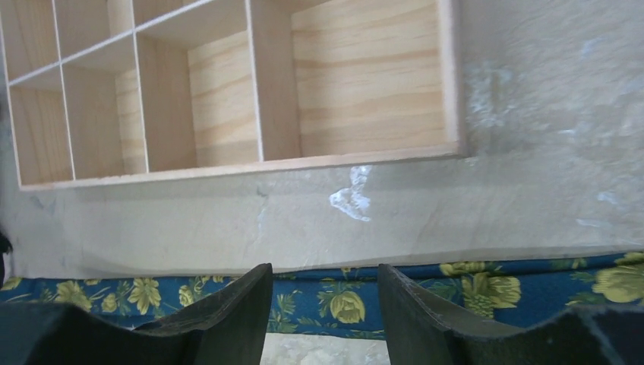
(1) Where does the wooden tray seen at <166, 89> sit laterally compared with the fingertips in cm? Reply in plain English.
Solution: From here, 12.7 centimeters left.
(2) From the fingertips, how far forward (along the gripper axis) is the wooden tray seen at <166, 89> in cm? Reply in plain English.
Solution: Roughly 16.8 centimeters.
